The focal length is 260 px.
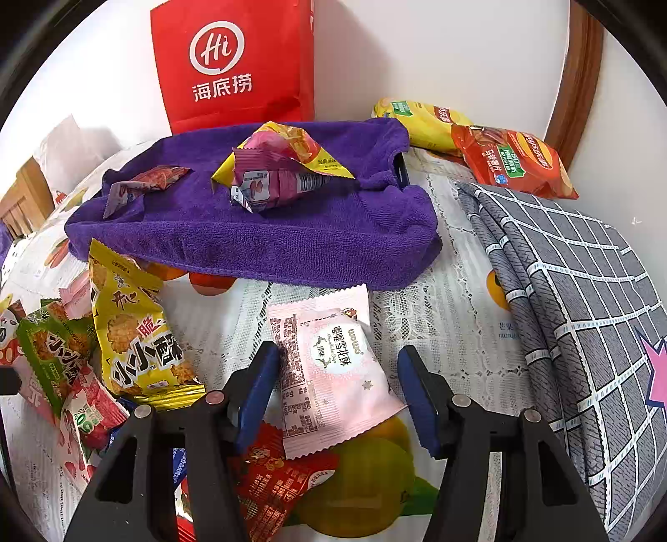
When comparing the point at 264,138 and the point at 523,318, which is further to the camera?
the point at 264,138

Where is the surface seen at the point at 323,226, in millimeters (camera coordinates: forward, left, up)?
(176, 11, 40)

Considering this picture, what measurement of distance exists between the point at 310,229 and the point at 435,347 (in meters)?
0.09

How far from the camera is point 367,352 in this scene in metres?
0.11

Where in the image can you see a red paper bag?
[238, 63]

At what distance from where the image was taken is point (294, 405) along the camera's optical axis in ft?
0.32

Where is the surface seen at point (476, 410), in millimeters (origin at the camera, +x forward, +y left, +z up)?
(67, -44, -40)

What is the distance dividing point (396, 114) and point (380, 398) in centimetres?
32.6

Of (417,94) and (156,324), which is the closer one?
(156,324)

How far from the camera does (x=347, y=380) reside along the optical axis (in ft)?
0.32

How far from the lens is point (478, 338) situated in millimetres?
129

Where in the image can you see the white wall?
(438, 50)

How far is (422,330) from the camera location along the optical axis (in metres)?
0.13

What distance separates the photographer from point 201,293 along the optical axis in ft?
0.47

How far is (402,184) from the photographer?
0.557 feet

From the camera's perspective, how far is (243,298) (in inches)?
5.60

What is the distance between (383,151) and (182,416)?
22.9 cm

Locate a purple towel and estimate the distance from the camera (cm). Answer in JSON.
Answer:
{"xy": [259, 234], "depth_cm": 12.7}

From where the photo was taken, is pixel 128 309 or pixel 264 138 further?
pixel 264 138

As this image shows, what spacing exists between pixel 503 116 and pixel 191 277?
0.54 m
